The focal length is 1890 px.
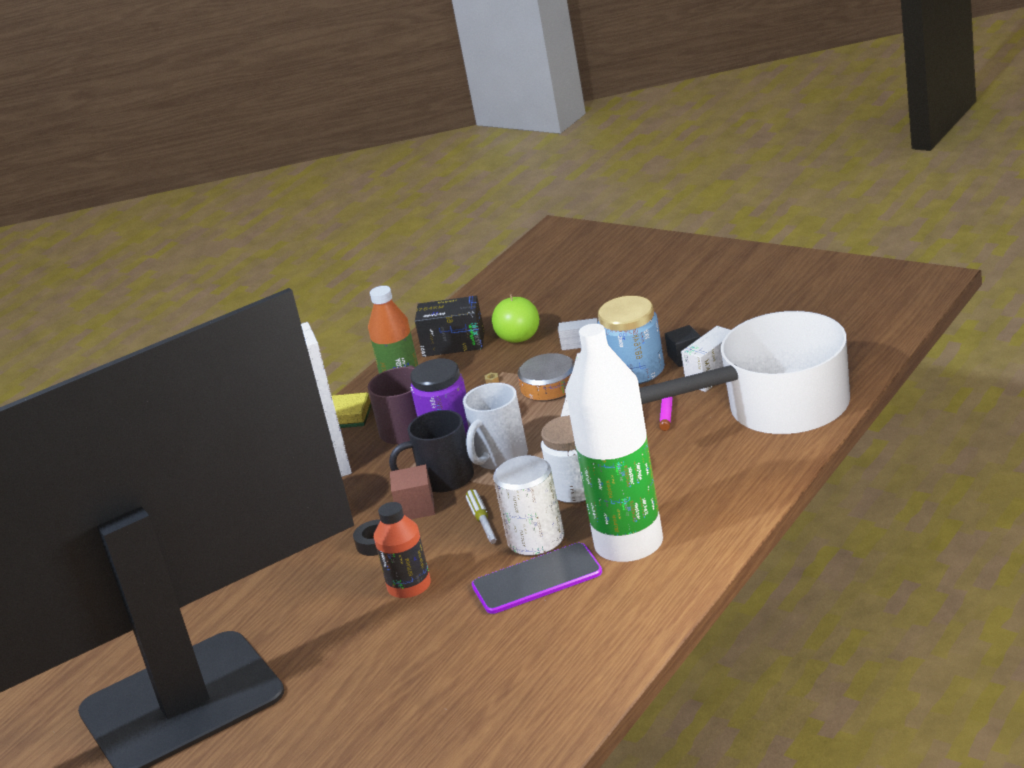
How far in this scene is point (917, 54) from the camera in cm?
495.8

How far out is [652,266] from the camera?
119.66 inches

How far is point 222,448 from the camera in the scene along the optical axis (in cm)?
217.6

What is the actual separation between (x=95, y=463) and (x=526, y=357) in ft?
2.982

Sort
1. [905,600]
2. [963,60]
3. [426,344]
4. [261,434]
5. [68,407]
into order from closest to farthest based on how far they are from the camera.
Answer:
[68,407], [261,434], [426,344], [905,600], [963,60]

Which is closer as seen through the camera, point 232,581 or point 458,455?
point 232,581

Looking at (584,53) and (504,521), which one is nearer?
(504,521)

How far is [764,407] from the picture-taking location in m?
2.543

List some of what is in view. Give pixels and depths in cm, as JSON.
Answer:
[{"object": "bottle", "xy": [401, 552], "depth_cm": 235.1}, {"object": "box", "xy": [449, 326], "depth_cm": 288.4}]

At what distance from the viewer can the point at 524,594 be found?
7.660 ft

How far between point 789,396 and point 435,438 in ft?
1.564

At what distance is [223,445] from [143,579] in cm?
17.7

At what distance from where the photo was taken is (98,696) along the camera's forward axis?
2.305 m

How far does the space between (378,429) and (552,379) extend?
0.261m

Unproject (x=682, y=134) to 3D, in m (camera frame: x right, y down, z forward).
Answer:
(0.494, -0.722, 5.471)

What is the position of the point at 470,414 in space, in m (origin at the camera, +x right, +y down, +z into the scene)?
(-0.056, 0.041, 2.570)

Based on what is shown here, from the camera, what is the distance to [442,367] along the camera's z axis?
262.3cm

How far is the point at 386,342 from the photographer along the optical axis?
9.006 feet
